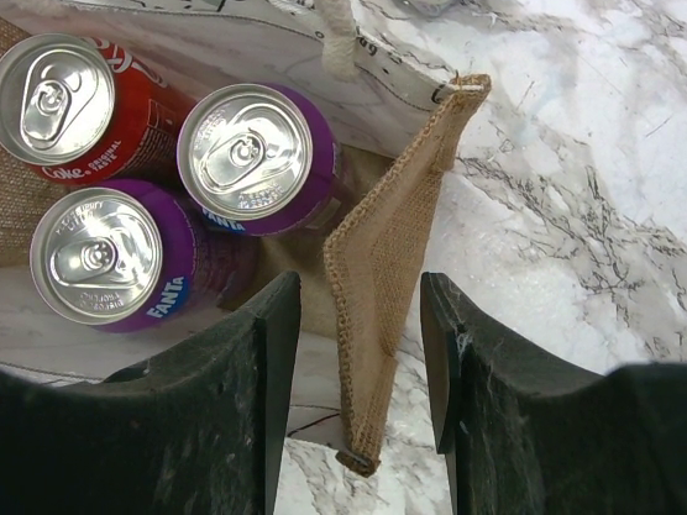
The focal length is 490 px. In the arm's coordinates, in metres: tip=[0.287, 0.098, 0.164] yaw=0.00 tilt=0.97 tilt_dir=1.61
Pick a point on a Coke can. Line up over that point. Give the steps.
Coke can: at (77, 108)
Spot straight below the gripper: (380, 271)
Offset right in the image: about -0.116 m
Offset up in the image: about 0.067 m
Image right, in the arm's axes = (cos(yaw), sin(yaw)) = (cos(0.00), sin(0.00)) = (1.000, 0.000)
Image up, in the arm's axes = (-sin(yaw), cos(yaw)) = (0.000, 1.000)
Move = offset right * image right + offset up * image up = -0.116 * (1.000, 0.000) + 0.067 * (0.000, 1.000) = (-0.116, 0.067) m
Target = tip + move = (0.287, 0.098) + (-0.116, 0.067) = (0.171, 0.165) m
Length of the move = sqrt((-0.116)^2 + 0.067^2) = 0.134 m
Lined up to begin with (within 0.02 m)? 0.134 >= 0.02, so no
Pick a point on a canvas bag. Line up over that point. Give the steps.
Canvas bag: at (214, 30)
Spot straight below the gripper: (380, 271)
Offset right in the image: about -0.061 m
Offset up in the image: about 0.097 m
Image right, in the arm's axes = (cos(yaw), sin(yaw)) = (cos(0.00), sin(0.00)) = (1.000, 0.000)
Image up, in the arm's axes = (-sin(yaw), cos(yaw)) = (0.000, 1.000)
Move = offset right * image right + offset up * image up = -0.061 * (1.000, 0.000) + 0.097 * (0.000, 1.000) = (-0.061, 0.097) m
Target = tip + move = (0.287, 0.098) + (-0.061, 0.097) = (0.226, 0.195) m
Length of the move = sqrt((-0.061)^2 + 0.097^2) = 0.115 m
Lined up to begin with (within 0.02 m)? 0.115 >= 0.02, so no
